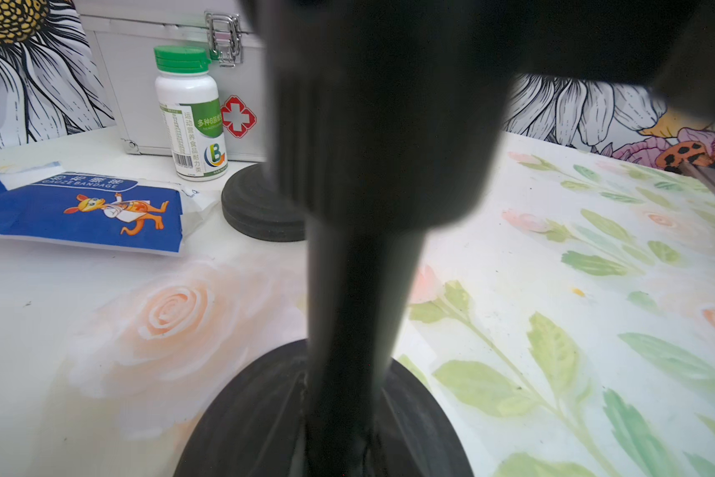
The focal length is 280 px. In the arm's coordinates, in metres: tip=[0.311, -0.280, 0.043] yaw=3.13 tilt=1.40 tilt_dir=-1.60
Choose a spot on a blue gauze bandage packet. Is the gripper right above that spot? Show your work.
Blue gauze bandage packet: pixel (50, 204)
Spot straight below the gripper: (327, 444)
Gap right in the image ≈ -0.184 m
Gap up in the image ≈ 0.106 m
Image right, in the arm's axes = (cos(yaw), sin(yaw)) = (cos(3.13), sin(3.13)) = (-1.000, 0.012)
Image up, in the arm's axes = (-sin(yaw), cos(yaw)) = (-0.012, -1.000)
Move = gap right × image right + gap up × image up = -0.184 × (-1.000, 0.012) + 0.106 × (-0.012, -1.000) = (0.183, -0.108) m
Target = tip + move = (0.311, -0.280) + (0.183, -0.108) = (0.494, -0.388) m
Distance to move = √(0.183² + (-0.108)²) = 0.212 m
Lined up (within 0.02 m)? 0.212 ≥ 0.02, so no
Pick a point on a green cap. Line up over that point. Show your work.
Green cap: pixel (175, 58)
Spot straight below the gripper: (327, 444)
Gap right in the image ≈ -0.143 m
Gap up in the image ≈ 0.222 m
Image right, in the arm's axes = (cos(yaw), sin(yaw)) = (cos(3.13), sin(3.13)) = (-1.000, 0.012)
Image up, in the arm's axes = (-sin(yaw), cos(yaw)) = (-0.012, -1.000)
Move = gap right × image right + gap up × image up = -0.143 × (-1.000, 0.012) + 0.222 × (-0.012, -1.000) = (0.140, -0.224) m
Target = tip + move = (0.311, -0.280) + (0.140, -0.224) = (0.451, -0.504) m
Distance to move = √(0.140² + (-0.224)²) = 0.264 m
Lined up before the move (within 0.02 m)? 0.264 ≥ 0.02, so no
